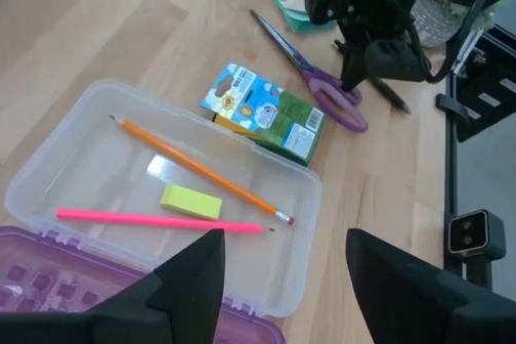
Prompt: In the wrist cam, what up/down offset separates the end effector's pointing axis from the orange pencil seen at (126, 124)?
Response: up 8 millimeters

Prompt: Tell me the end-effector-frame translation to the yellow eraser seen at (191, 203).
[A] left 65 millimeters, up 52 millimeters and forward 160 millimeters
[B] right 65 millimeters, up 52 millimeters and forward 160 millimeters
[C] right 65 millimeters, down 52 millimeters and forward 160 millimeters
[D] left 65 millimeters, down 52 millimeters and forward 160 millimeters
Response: D

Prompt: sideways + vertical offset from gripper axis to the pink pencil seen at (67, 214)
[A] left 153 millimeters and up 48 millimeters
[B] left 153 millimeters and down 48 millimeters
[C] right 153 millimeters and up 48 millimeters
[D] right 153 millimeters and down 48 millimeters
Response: B

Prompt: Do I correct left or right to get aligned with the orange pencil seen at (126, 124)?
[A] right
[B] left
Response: B

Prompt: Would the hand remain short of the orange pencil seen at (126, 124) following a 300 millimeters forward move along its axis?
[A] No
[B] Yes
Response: A

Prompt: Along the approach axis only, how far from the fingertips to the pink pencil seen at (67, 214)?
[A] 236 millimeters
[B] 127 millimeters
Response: B

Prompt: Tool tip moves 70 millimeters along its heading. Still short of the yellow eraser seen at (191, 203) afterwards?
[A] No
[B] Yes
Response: B

